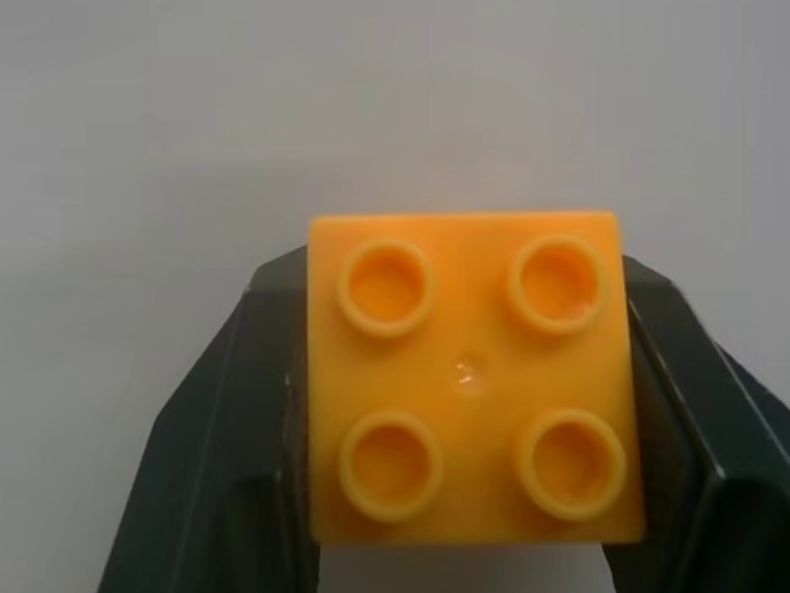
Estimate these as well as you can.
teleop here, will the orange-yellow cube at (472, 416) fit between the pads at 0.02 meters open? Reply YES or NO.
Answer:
NO
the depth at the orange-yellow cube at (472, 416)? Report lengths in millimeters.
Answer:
about 69 millimeters
